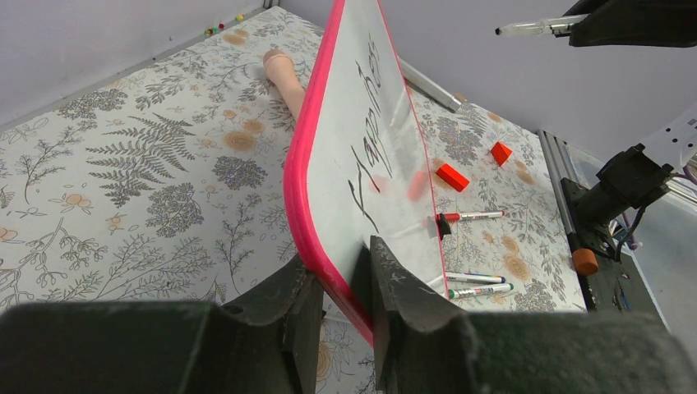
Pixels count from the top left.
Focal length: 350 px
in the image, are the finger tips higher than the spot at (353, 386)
Yes.
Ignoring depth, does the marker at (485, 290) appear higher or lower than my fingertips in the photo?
Lower.
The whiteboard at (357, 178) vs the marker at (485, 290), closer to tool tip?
The whiteboard.
